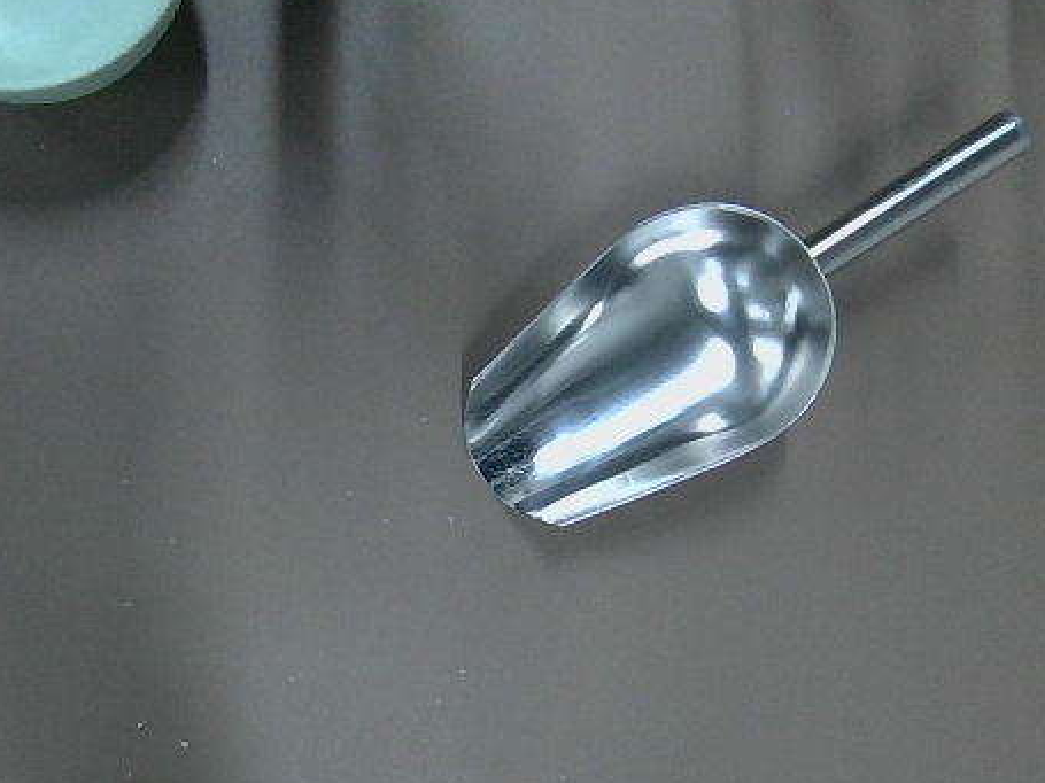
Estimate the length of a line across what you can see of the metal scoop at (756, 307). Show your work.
Physical span ≈ 8.8 cm
Endpoints: (705, 204), (807, 408)
Span in pixels = √((807 − 705)² + (408 − 204)²) = 228 px
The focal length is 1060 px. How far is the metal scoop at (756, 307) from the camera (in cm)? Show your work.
Distance from the camera = focal length × physical span ÷ span in pixels = 1060 × 8.8 ÷ 228 = 40.9 cm
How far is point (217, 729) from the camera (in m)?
0.433
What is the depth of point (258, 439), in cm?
43.5
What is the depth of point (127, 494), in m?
0.432
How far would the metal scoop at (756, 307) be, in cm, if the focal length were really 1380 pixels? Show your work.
Distance from the camera = focal length × physical span ÷ span in pixels = 1380 × 8.8 ÷ 228 = 53.3 cm
